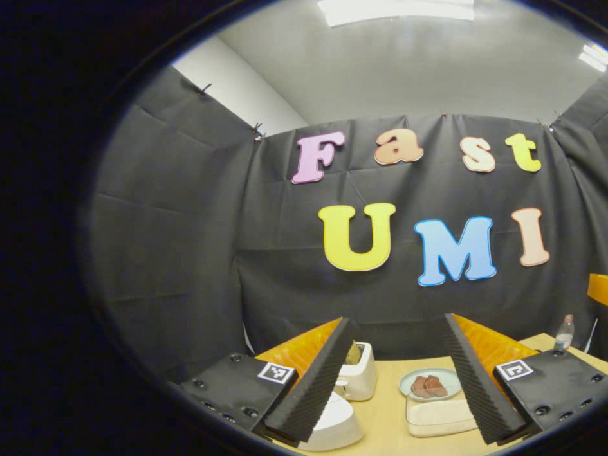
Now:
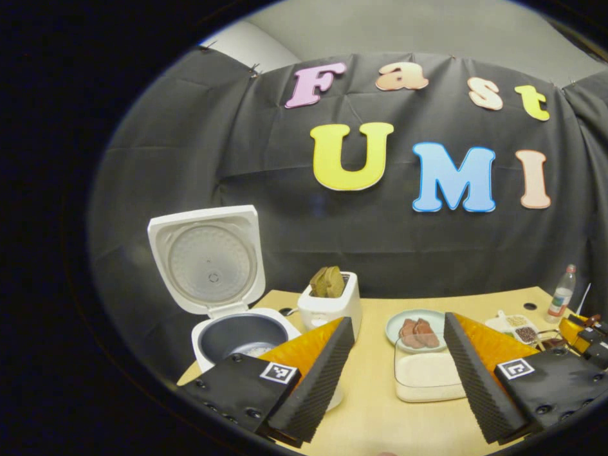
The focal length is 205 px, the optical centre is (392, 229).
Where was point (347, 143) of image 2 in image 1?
[353, 225]
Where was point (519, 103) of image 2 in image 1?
[511, 158]
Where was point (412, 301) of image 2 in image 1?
[423, 361]
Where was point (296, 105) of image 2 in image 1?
[302, 181]
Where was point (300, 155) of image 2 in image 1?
[310, 236]
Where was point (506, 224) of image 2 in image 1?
[508, 285]
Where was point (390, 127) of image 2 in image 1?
[392, 207]
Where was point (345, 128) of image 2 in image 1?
[350, 210]
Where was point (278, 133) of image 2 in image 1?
[288, 211]
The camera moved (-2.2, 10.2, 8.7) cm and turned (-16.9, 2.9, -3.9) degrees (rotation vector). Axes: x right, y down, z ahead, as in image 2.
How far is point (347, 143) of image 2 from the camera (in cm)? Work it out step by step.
In image 1: (353, 225)
Lens distortion: too large to triangulate
Estimated depth ≈ 78.5 cm
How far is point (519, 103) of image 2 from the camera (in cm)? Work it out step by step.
In image 1: (511, 158)
Lens distortion: too large to triangulate
Estimated depth ≈ 70.6 cm
